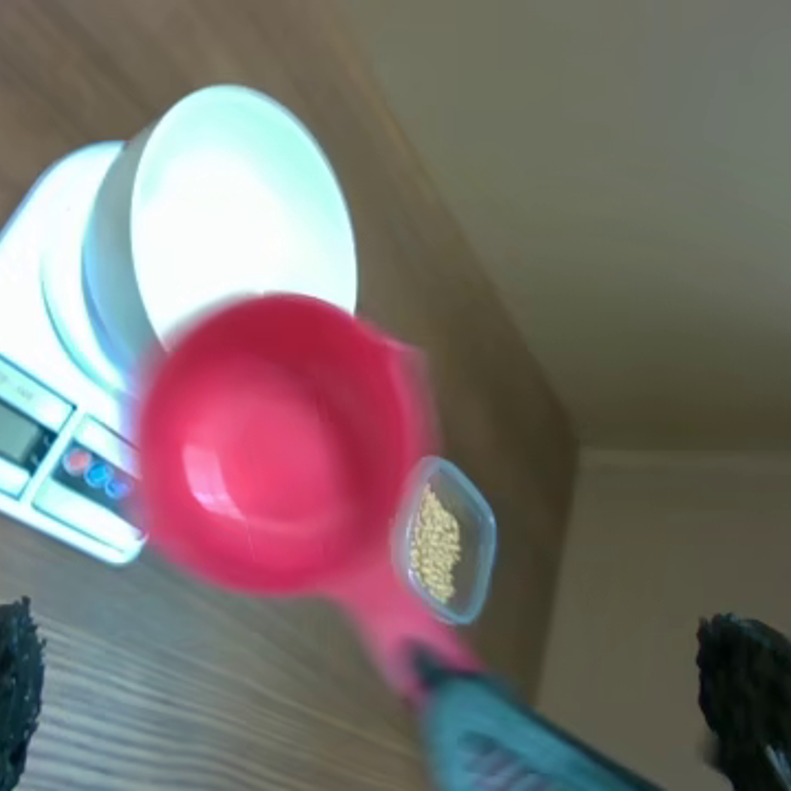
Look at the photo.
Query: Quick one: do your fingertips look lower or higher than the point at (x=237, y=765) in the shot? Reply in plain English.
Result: The fingertips are higher in the shot.
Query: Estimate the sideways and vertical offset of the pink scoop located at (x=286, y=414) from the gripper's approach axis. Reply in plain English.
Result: The in-plane displacement from the gripper axis to the pink scoop located at (x=286, y=414) amounts to 3.2 cm left and 3.3 cm down.
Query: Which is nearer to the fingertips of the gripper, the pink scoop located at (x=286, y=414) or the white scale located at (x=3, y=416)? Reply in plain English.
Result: Considering the pink scoop located at (x=286, y=414) and the white scale located at (x=3, y=416), the one nearest the gripper tips turns out to be the pink scoop.
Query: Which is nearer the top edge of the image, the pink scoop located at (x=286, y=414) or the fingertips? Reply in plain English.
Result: The pink scoop located at (x=286, y=414) is closer to the top edge than the fingertips.
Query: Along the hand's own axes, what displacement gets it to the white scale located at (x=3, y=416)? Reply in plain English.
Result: The fingertips will meet the white scale located at (x=3, y=416) after a gripper-frame move of 18.3 cm left, 8.4 cm down and 22.7 cm forward.
